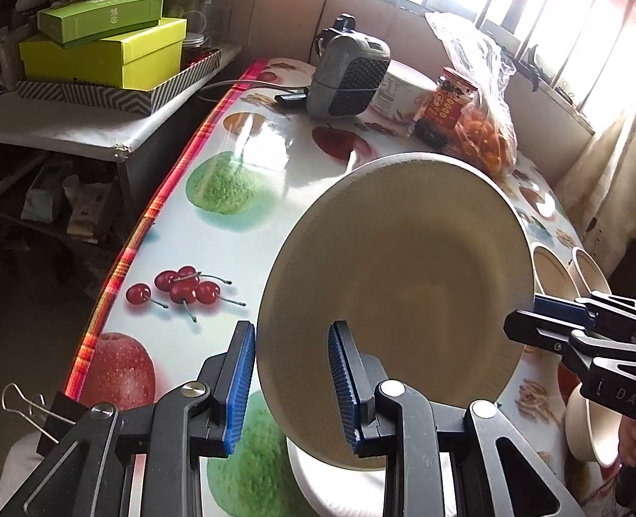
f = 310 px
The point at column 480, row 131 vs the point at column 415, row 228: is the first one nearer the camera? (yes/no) no
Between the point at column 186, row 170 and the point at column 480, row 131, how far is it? 491 millimeters
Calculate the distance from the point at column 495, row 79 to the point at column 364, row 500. 657 millimeters
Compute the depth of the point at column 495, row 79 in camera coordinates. 449 millimeters
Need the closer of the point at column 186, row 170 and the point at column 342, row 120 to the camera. the point at column 186, row 170
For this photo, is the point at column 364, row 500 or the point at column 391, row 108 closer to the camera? the point at column 364, row 500
